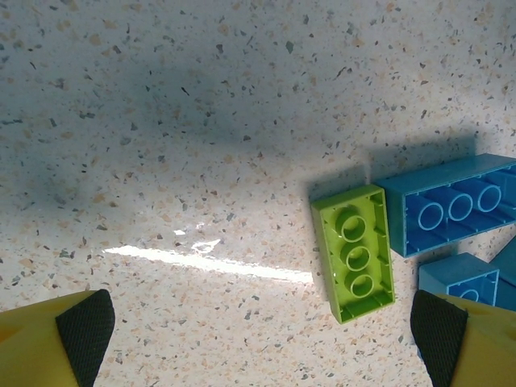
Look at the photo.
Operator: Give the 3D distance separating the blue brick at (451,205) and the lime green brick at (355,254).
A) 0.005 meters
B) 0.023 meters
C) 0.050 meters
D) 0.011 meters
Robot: C
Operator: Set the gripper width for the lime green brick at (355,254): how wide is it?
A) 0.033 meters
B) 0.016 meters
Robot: A
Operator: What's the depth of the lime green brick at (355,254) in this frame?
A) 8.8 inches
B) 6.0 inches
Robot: B
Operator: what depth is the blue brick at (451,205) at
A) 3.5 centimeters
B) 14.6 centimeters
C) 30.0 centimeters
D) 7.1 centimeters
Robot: B
